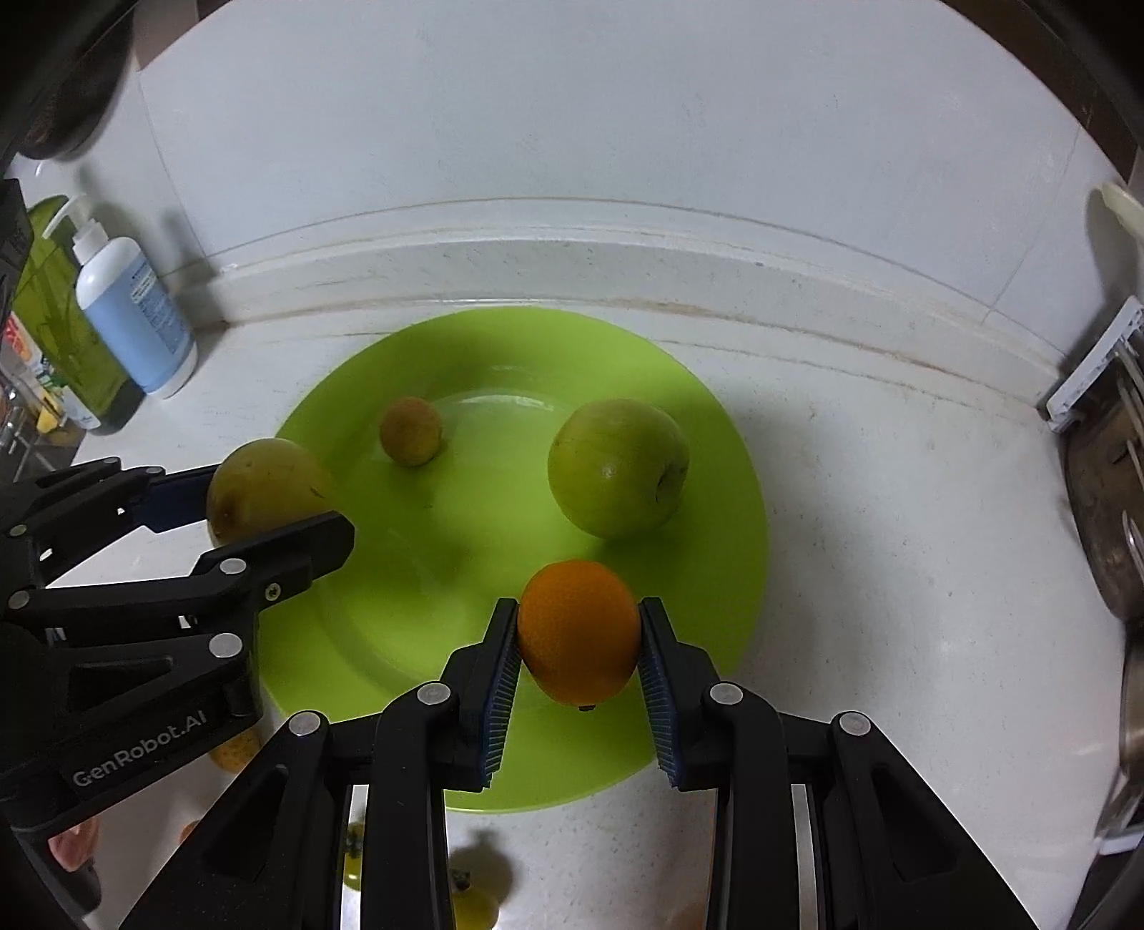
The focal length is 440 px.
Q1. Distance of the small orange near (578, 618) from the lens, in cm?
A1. 9.7 centimeters

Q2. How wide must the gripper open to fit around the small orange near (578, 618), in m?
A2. 0.029 meters

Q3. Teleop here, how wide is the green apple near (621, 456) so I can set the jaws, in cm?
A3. 4.7 centimeters

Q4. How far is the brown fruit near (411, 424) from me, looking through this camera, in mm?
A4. 173 millimeters

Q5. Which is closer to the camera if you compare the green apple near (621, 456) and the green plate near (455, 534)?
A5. the green apple

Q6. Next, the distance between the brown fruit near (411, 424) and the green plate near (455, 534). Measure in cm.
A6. 4.9 centimeters

